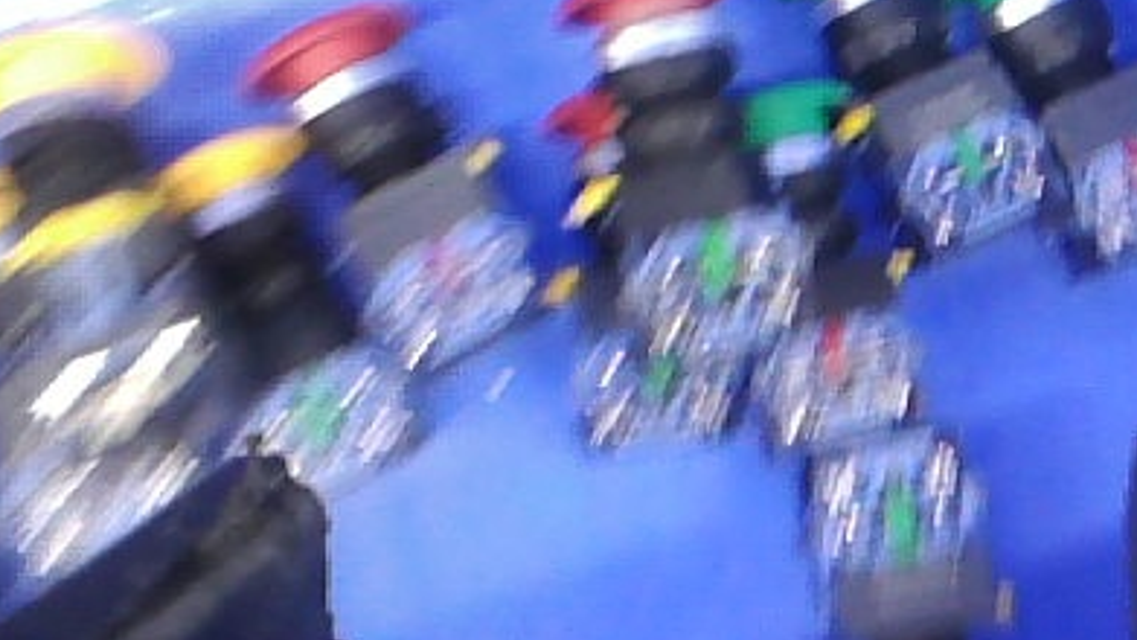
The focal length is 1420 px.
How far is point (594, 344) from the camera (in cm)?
29.9
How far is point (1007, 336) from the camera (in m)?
0.34
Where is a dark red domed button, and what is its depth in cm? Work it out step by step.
Position in the image: (347, 36)
Edges: (244, 86), (404, 9)
Size in the image = √((404 − 244)² + (86 − 9)²) = 178 px
Physical size ≈ 3.7 cm
Distance from the camera = focal length × physical size ÷ size in the image = 1420 × 3.7 ÷ 178 = 29.5 cm
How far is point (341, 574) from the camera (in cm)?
30.7
